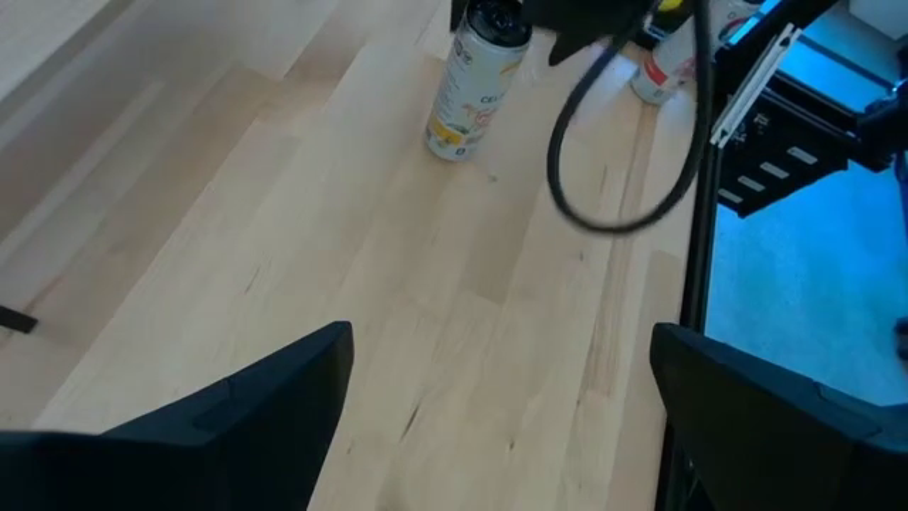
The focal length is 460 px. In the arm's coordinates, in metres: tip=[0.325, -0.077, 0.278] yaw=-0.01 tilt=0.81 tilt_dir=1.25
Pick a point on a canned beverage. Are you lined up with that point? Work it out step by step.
Canned beverage: pixel (493, 34)
Spot straight below the gripper: (362, 423)
Error right in the picture ≈ 0.055 m
Error up in the picture ≈ 0.261 m
Picture right, in the arm's axes = (cos(yaw), sin(yaw)) = (cos(-0.01), sin(-0.01)) = (1.000, -0.010)
Picture up, in the arm's axes = (-sin(yaw), cos(yaw)) = (0.010, 1.000)
Move = error right × picture right + error up × picture up = 0.055 × (1.000, -0.010) + 0.261 × (0.010, 1.000) = (0.058, 0.260) m
Target = tip + move = (0.325, -0.077) + (0.058, 0.260) = (0.383, 0.183) m
Distance to move = √(0.058² + 0.260²) = 0.266 m
Lined up (within 0.02 m)? 0.266 ≥ 0.02, so no
